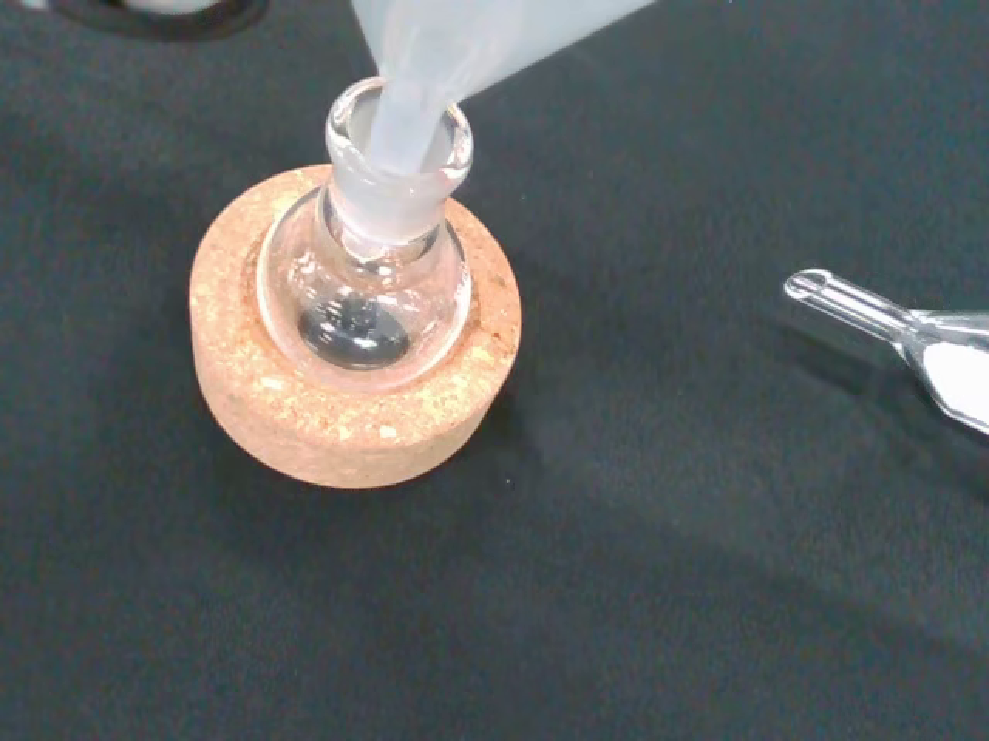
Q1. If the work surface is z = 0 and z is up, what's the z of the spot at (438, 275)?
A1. 4.5cm

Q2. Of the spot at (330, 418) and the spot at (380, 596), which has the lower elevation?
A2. the spot at (380, 596)

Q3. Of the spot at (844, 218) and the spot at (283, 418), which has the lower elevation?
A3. the spot at (844, 218)

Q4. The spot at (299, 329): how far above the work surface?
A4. 3.1cm

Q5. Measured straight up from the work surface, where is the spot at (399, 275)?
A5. 4.9cm

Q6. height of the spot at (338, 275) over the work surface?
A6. 4.5cm

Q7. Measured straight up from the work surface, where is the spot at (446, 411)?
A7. 2.8cm

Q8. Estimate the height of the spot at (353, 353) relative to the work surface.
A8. 3.0cm

